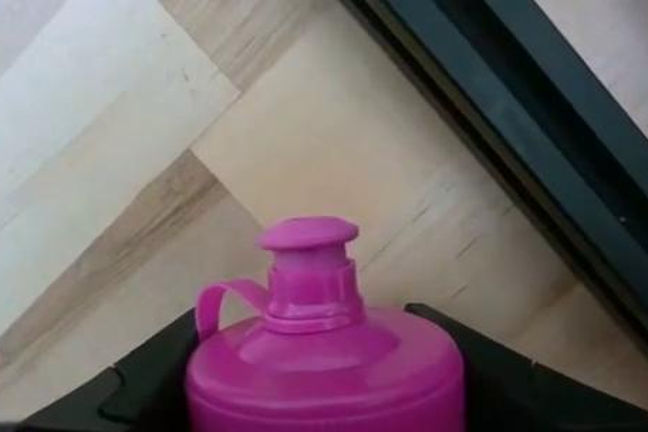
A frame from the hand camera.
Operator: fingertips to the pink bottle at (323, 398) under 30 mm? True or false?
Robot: False.
